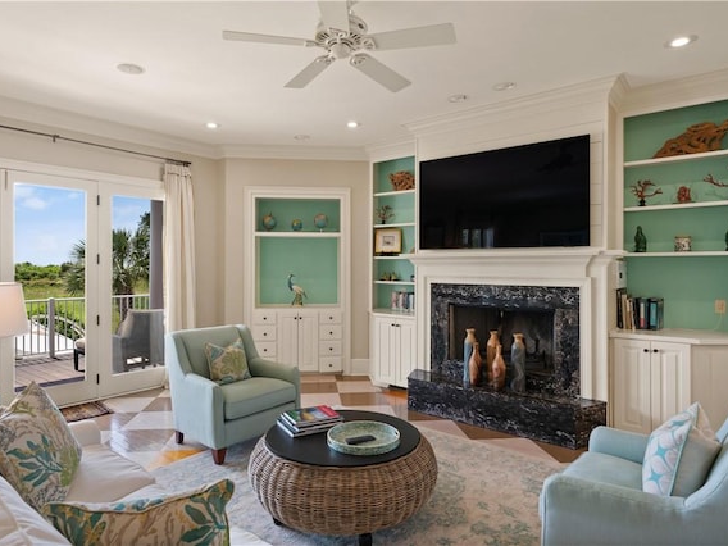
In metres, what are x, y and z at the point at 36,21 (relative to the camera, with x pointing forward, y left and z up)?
(2.62, 1.95, 1.50)

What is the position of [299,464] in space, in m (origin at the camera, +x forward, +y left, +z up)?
(2.15, 0.31, -0.92)

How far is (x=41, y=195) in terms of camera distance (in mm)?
4146

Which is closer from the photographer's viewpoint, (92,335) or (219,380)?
(219,380)

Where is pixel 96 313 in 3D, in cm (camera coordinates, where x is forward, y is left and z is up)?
(452, 273, -41)

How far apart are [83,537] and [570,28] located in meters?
3.35

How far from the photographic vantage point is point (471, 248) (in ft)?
14.1

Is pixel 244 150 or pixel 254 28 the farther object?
pixel 244 150

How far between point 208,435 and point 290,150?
3587 mm

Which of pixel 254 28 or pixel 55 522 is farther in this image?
pixel 254 28

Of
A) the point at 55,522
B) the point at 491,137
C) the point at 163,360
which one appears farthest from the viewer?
the point at 163,360

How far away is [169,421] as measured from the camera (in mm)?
3952

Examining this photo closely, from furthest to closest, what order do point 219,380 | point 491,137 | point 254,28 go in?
point 491,137 → point 219,380 → point 254,28

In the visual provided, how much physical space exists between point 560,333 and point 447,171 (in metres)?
1.84

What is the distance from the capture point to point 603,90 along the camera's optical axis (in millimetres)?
3562

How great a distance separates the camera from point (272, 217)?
5.80 m

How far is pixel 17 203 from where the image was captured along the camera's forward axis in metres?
3.99

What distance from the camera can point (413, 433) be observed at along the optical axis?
255cm

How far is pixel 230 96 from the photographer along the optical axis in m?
3.86

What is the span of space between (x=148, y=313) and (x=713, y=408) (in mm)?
5303

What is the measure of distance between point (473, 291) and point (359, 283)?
179 centimetres

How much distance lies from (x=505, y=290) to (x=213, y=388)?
103 inches

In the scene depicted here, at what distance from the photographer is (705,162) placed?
3.65m
